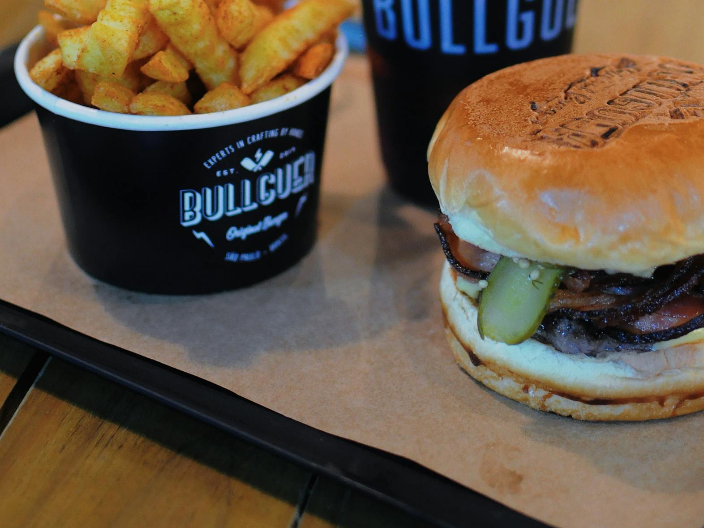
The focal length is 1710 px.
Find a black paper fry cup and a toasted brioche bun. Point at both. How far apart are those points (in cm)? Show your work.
Black paper fry cup: at (186, 185), depth ≈ 51.5 cm
Toasted brioche bun: at (611, 162), depth ≈ 46.9 cm
Difference across the image ≈ 12.3 cm
Depth difference = 51.5 - 46.9 = 4.6 cm
Distance = √(difference across the image² + depth difference²) = √(12.3² + 4.6²) = 13.1 cm
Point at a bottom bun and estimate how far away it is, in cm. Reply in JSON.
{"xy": [615, 373], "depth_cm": 47.8}
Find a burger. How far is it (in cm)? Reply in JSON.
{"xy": [619, 235], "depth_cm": 46.1}
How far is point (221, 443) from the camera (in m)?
0.471
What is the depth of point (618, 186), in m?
0.464
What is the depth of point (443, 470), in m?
0.458
